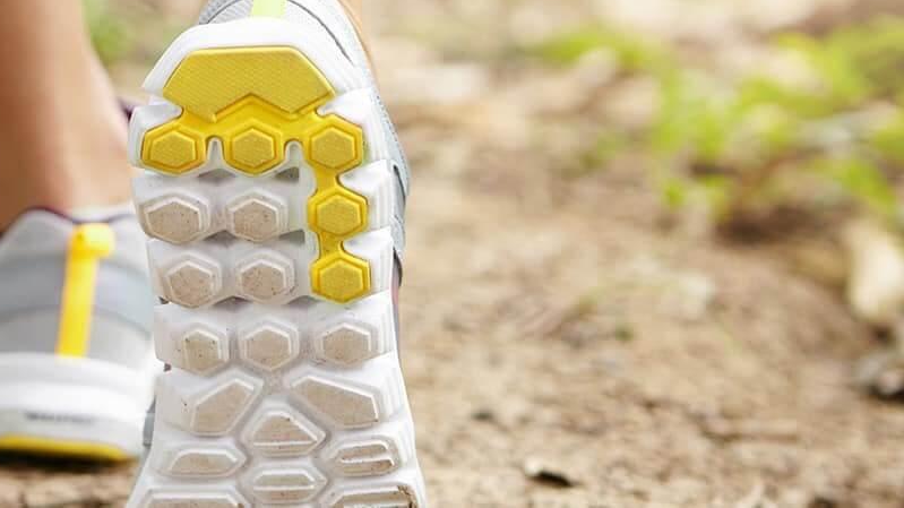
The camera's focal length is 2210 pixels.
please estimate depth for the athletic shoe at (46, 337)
81.4 cm.
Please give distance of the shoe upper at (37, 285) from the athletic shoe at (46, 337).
2.1 cm.
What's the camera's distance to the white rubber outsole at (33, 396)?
80.0 cm.
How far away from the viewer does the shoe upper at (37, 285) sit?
82.2 cm.
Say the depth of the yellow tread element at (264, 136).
62.9 cm.
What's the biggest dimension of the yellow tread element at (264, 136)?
8.5 cm.
